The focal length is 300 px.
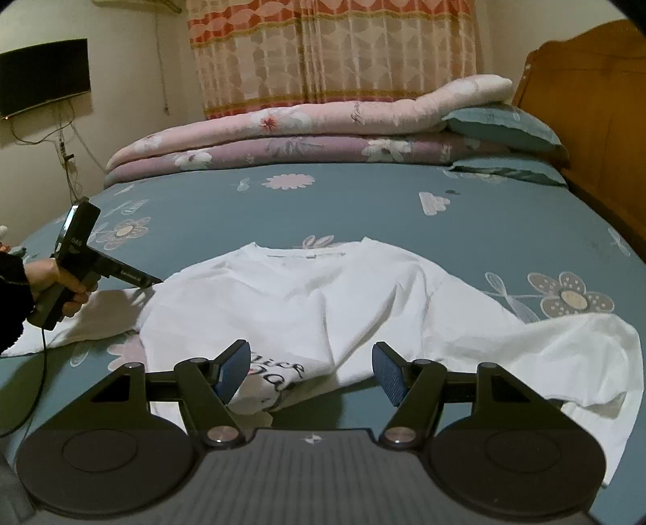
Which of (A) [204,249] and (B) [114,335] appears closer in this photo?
(B) [114,335]

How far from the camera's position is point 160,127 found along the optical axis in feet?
7.029

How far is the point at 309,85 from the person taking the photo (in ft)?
6.645

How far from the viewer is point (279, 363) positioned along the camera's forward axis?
19.2cm

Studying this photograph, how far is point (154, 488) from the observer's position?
3.7 cm

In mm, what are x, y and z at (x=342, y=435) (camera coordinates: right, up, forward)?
(6, -33, 58)

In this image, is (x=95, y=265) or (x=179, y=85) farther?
(x=179, y=85)

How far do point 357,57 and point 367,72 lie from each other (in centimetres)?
14.6

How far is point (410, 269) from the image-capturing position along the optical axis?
1.287 feet

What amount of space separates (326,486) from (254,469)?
0.014 m

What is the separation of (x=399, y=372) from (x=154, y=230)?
2.231ft

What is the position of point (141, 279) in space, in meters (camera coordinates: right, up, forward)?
(-0.227, -0.002, 0.358)

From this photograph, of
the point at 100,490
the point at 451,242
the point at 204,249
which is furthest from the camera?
the point at 204,249

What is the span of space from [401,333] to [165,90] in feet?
9.319

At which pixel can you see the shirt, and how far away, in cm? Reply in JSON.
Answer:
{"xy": [323, 299], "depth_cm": 36.6}

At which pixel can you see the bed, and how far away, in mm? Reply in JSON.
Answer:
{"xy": [363, 210], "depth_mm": 594}

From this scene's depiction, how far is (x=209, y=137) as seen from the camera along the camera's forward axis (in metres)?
1.060

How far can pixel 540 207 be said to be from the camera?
0.572 metres

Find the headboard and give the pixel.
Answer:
[598, 121]

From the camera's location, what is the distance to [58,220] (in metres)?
0.930
